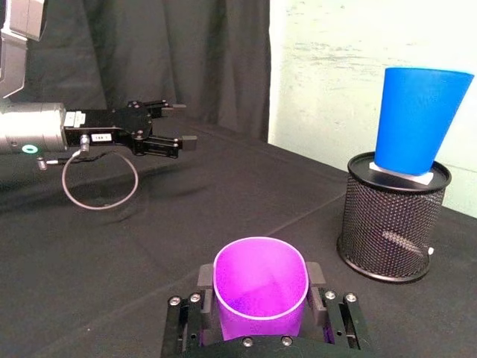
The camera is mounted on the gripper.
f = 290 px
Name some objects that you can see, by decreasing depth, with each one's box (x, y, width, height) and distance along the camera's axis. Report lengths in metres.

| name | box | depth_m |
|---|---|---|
| black curtain | [11, 0, 260, 141] | 0.854 |
| black mesh basket | [338, 153, 113, 130] | 0.245 |
| blue cup | [374, 67, 100, 108] | 0.220 |

